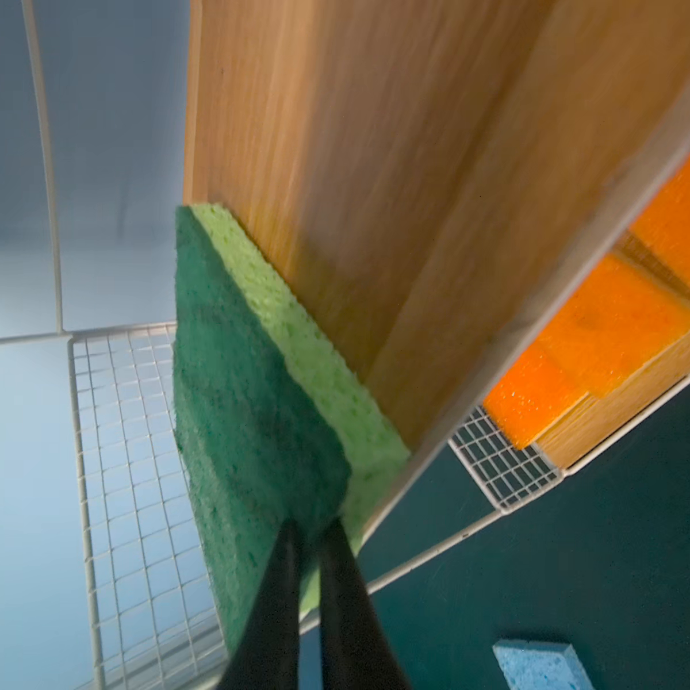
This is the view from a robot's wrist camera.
Operator: Is the blue sponge at <538, 664> positioned less than 70 cm from the arm's fingertips?
Robot: Yes
Operator: The orange sponge at <535, 394>: nearer than 50 cm to the end effector's fingertips?
Robot: Yes
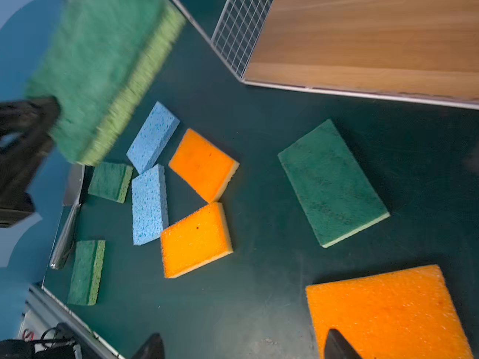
Operator: Is the blue sponge at <159, 127> positioned less than 20 cm from the arm's fingertips?
Robot: No
Operator: The orange sponge at <393, 313>: nearer than 46 cm to the end effector's fingertips?
Robot: Yes
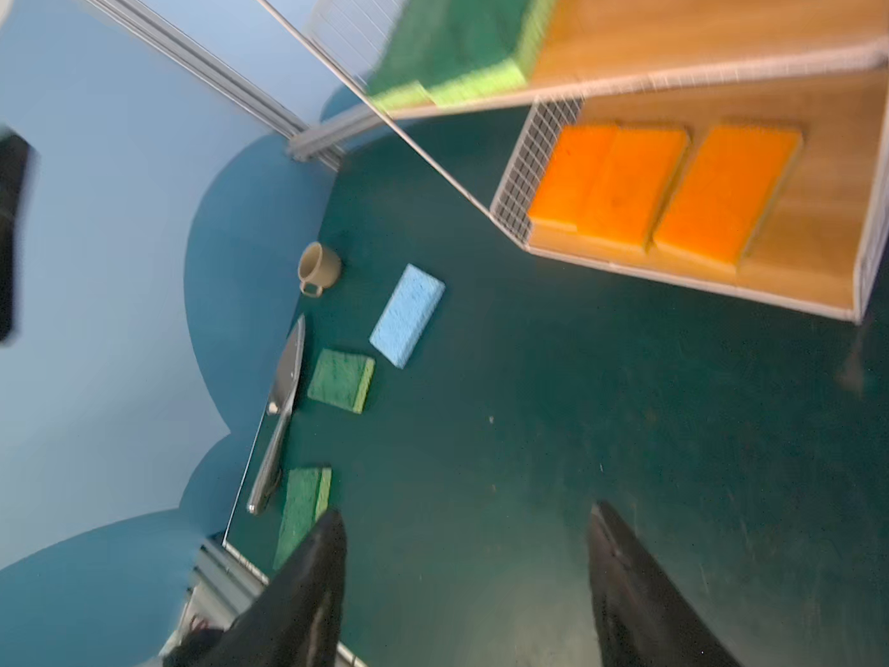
Operator: Is the orange sponge at <745, 155> positioned less than 90 cm from the arm's fingertips?
Robot: Yes
